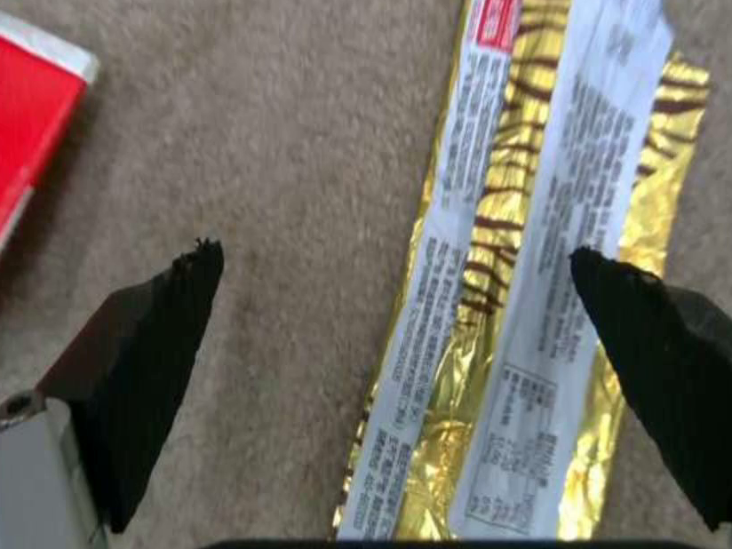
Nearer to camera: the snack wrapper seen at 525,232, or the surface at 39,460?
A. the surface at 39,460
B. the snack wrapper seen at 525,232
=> A.
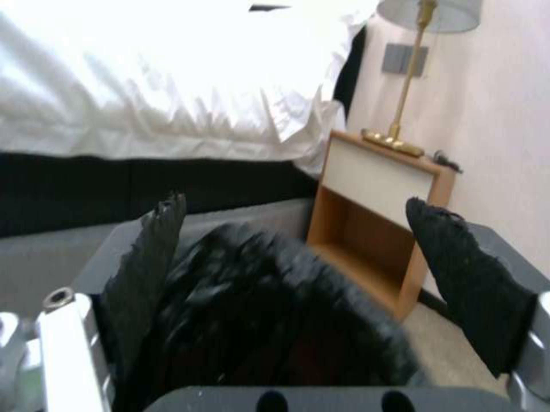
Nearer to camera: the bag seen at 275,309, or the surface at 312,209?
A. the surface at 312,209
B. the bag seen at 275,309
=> B.
